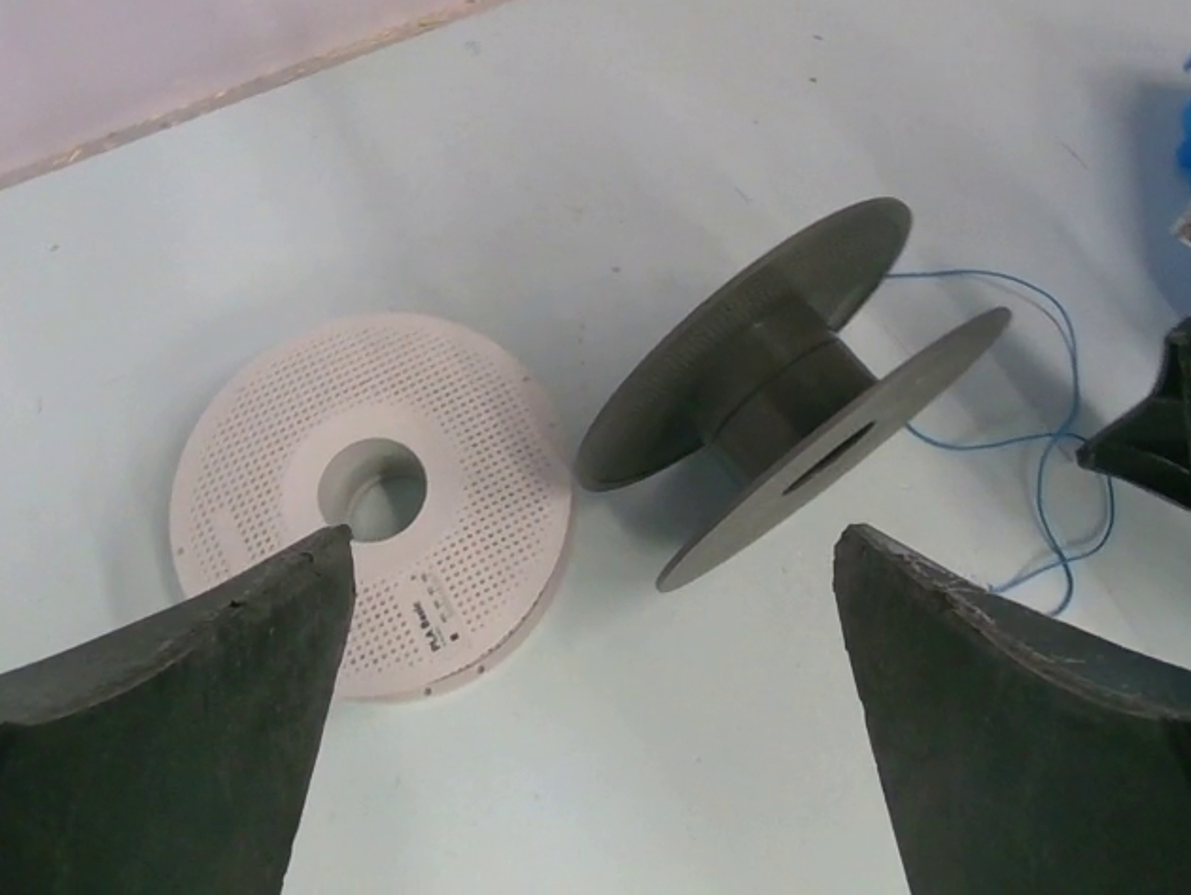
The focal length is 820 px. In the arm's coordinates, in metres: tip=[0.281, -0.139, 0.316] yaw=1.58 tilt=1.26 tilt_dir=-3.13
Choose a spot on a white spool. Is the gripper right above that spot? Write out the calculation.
White spool: at (394, 402)
Going straight down, the gripper lands at: (599, 698)
Offset right in the image ≈ -0.107 m
Offset up in the image ≈ 0.142 m
Image right, in the arm's axes = (cos(yaw), sin(yaw)) = (cos(1.58), sin(1.58)) = (-0.009, 1.000)
Image up, in the arm's axes = (-sin(yaw), cos(yaw)) = (-1.000, -0.009)
Move = offset right × image right + offset up × image up = -0.107 × (-0.009, 1.000) + 0.142 × (-1.000, -0.009) = (-0.141, -0.108) m
New position = tip + move = (0.281, -0.139) + (-0.141, -0.108) = (0.140, -0.247) m
Distance to move = √((-0.141)² + (-0.108)²) = 0.178 m
Lined up (within 0.02 m)? 0.178 ≥ 0.02, so no
